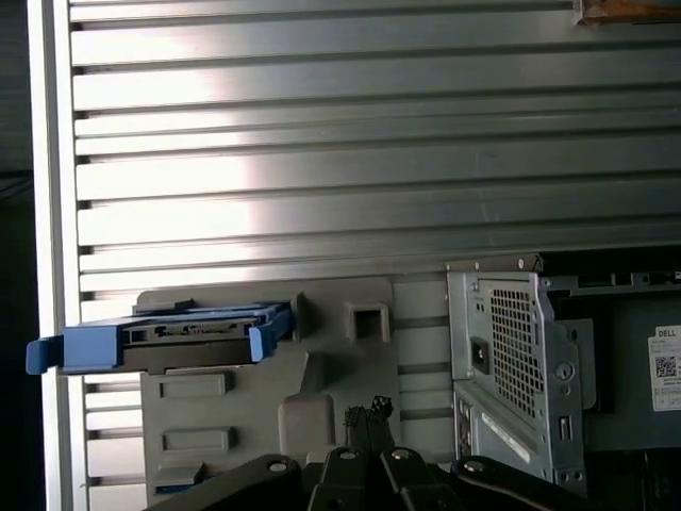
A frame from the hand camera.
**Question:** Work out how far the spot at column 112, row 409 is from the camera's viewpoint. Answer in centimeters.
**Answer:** ~36.0 centimeters

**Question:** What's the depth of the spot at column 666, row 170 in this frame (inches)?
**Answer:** ~14.7 inches

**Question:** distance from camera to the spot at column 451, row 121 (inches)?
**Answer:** ~14.6 inches

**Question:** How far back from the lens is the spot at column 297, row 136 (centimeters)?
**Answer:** ~36.8 centimeters

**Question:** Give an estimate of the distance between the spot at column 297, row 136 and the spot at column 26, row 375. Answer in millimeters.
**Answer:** ~1206 millimeters

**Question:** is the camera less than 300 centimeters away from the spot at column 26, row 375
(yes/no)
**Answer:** Yes

